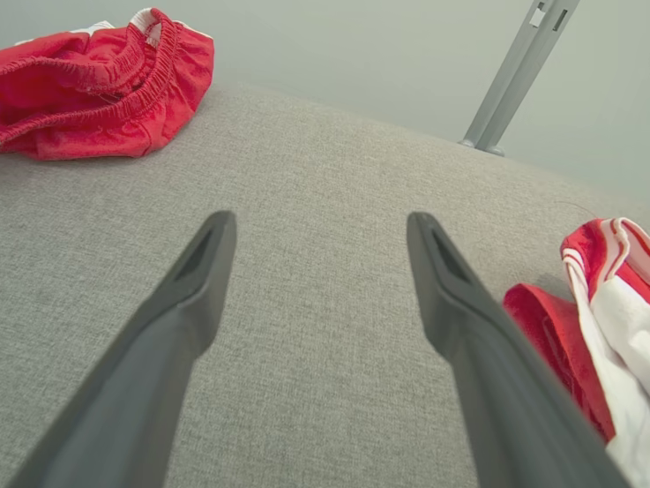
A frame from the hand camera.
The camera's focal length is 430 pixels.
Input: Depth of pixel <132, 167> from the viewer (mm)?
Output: 275 mm
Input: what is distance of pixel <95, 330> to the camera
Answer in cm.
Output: 19.3 cm
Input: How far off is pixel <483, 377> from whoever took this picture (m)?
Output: 0.075 m
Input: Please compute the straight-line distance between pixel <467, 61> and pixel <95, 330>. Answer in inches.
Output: 27.3 in
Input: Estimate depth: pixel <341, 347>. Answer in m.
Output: 0.221 m
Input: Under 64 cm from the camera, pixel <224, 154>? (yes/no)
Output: yes
